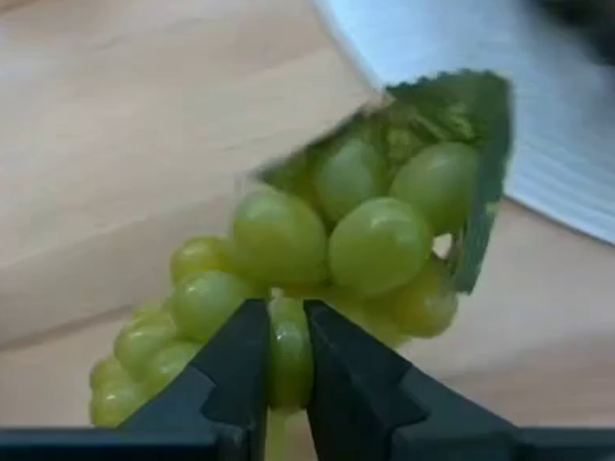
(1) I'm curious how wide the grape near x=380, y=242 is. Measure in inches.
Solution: 0.8 in
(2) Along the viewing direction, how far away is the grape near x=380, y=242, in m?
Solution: 0.098 m
